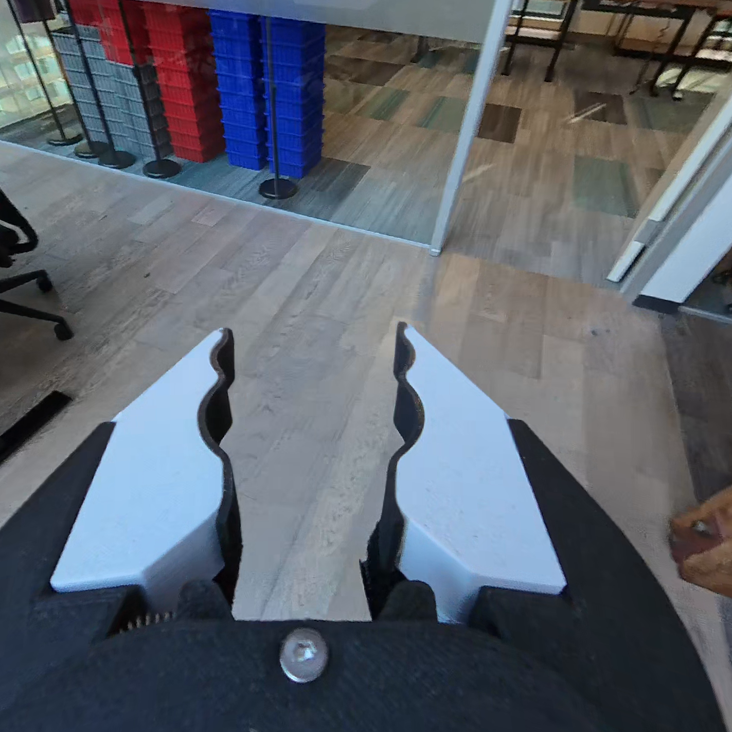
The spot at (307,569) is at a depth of 1.17 m.
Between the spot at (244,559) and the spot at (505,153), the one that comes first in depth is the spot at (244,559).
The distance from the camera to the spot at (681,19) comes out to 4.97 m.
